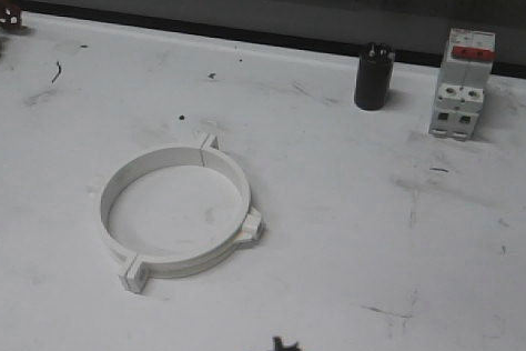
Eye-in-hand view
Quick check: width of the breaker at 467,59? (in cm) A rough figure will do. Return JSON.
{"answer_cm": 4}
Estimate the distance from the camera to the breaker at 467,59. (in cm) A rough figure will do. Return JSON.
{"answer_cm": 43}
